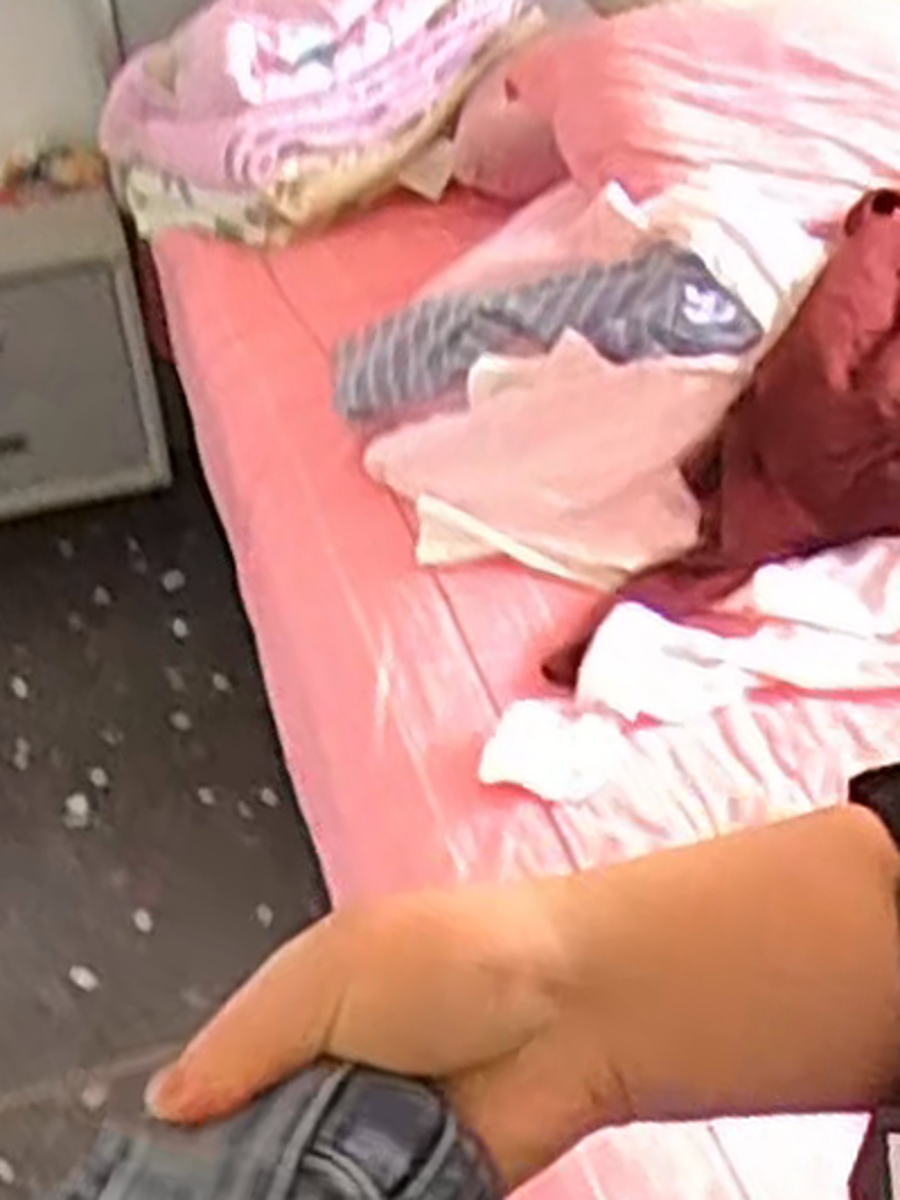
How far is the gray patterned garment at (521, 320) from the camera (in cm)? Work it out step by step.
Opposite edges: (333, 391), (745, 304)
Actual size ≈ 36.7 cm
Size in the image = √((745 − 333)² + (391 − 304)²) = 421 px
Focal length ≈ 1670 px
Distance = focal length × actual size / size in the image = 1670 × 36.7 / 421 = 145.6 cm
